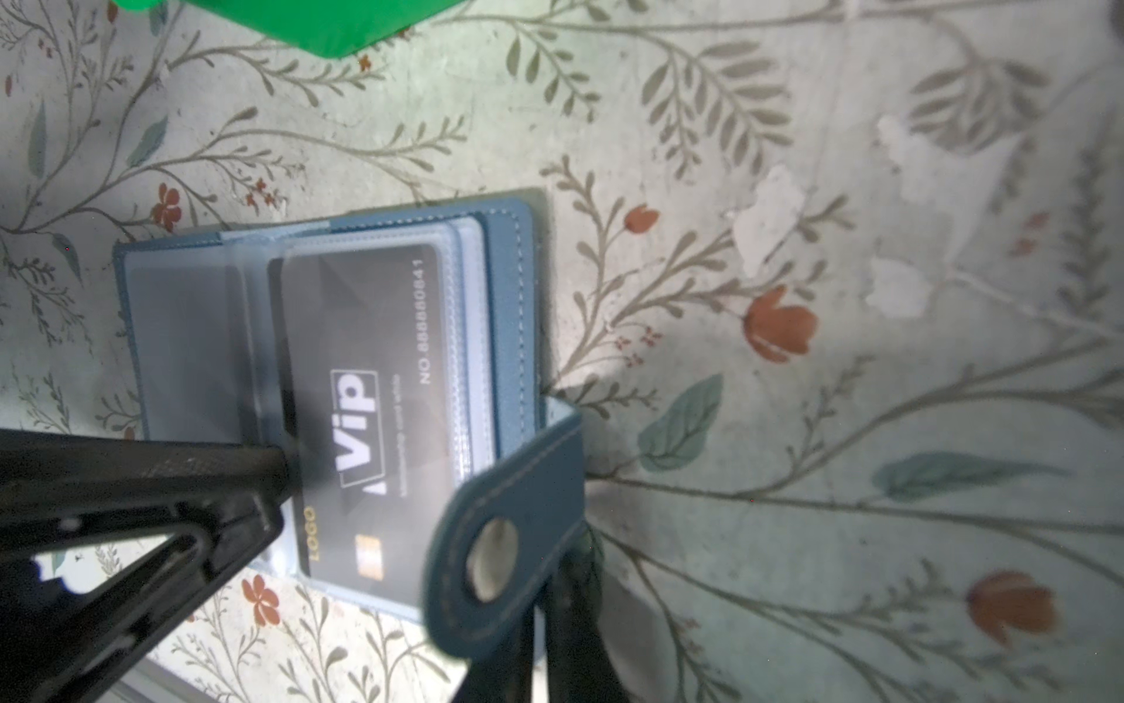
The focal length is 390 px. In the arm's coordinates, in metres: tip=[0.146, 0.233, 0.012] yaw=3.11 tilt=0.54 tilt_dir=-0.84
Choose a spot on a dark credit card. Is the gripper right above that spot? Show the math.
Dark credit card: pixel (357, 303)
Where the gripper would land: (543, 560)
Gap right in the picture: about -0.044 m
Gap up in the picture: about 0.060 m
Picture right, in the arm's axes = (cos(yaw), sin(yaw)) = (cos(3.11), sin(3.11)) = (-1.000, 0.032)
Picture up, in the arm's axes = (-sin(yaw), cos(yaw)) = (-0.032, -1.000)
Move = gap right * picture right + gap up * picture up = -0.044 * (-1.000, 0.032) + 0.060 * (-0.032, -1.000) = (0.042, -0.061) m
Target = tip + move = (0.146, 0.233) + (0.042, -0.061) = (0.188, 0.172) m
Length of the move = sqrt(0.042^2 + (-0.061)^2) = 0.074 m
Lined up (within 0.02 m)? 0.074 >= 0.02, so no
